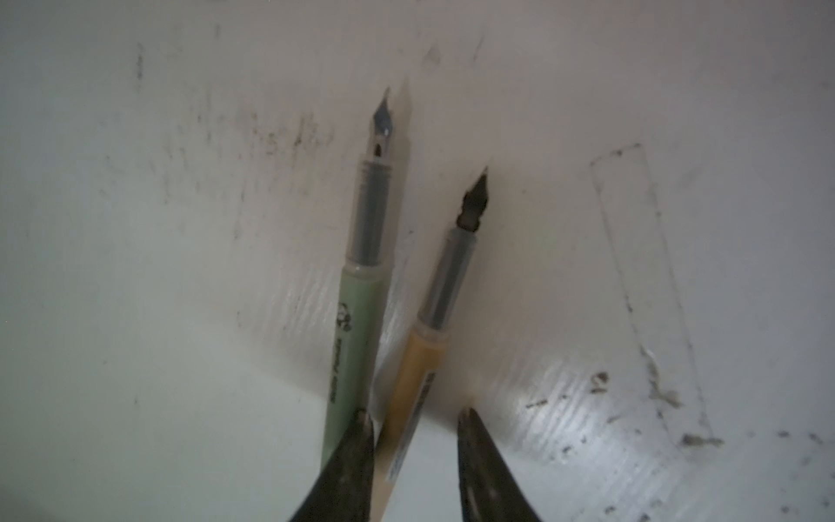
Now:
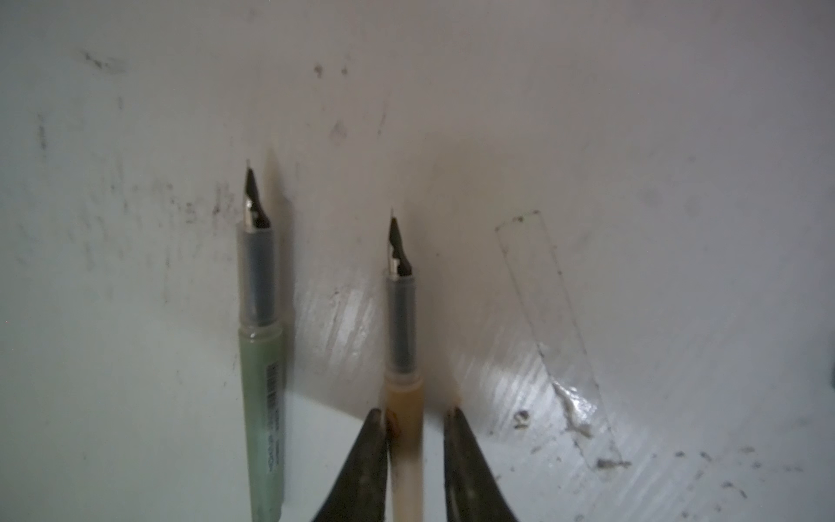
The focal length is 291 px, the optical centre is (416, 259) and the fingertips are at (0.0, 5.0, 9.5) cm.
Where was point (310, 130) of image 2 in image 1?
[403, 57]
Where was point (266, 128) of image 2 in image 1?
[358, 55]
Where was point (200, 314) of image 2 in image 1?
[269, 251]
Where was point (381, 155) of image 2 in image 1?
[473, 83]
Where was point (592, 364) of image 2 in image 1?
[686, 321]
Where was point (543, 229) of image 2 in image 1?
[643, 165]
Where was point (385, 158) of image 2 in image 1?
[478, 87]
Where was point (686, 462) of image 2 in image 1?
[791, 444]
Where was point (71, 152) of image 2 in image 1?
[165, 82]
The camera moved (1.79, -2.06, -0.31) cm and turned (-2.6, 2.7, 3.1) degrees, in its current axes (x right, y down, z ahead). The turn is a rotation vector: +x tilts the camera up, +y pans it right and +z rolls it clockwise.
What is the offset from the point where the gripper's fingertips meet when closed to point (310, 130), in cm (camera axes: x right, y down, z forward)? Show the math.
Same point in image 1: (403, 57)
Lens distortion: small
Corrected for the turn = (403, 57) rotated by (2.6, -2.7, -3.1) degrees = (377, 37)
Parallax in y = 37 - 130 = -93 px
Pixels from centre = 37 - 259 = -222 px
Depth = (focal length * move down - pixels from centre * move ahead) / parallax = (291 * (-2.06) - (-222) * (-0.31)) / (-93) = (-599.46 - 68.82) / (-93) = -668.28 / (-93) = 7.2 cm
Right of the camera ~ -2.6 cm
Down from the camera ~ -3.0 cm
Offset = (right, down, depth) - fingertips = (-2.6, -3.0, 7.2) - (0.0, 5.0, 9.5) = (-2.6, -8.0, -2.3) cm
Between the fingers? no
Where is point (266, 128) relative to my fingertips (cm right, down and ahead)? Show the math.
Same point in image 1: (358, 55)
Lens distortion: small
Corrected for the turn = (358, 55) rotated by (2.6, -2.7, -3.1) degrees = (329, 36)
Parallax in y = 36 - 128 = -92 px
Pixels from centre = 36 - 259 = -223 px
Depth = (focal length * move down - pixels from centre * move ahead) / parallax = (291 * (-2.06) - (-223) * (-0.31)) / (-92) = (-599.46 - 69.13) / (-92) = -668.59 / (-92) = 7.3 cm
Right of the camera ~ -3.7 cm
Down from the camera ~ -3.1 cm
Offset = (right, down, depth) - fingertips = (-3.7, -3.1, 7.3) - (0.0, 5.0, 9.5) = (-3.7, -8.1, -2.2) cm
Between the fingers? no
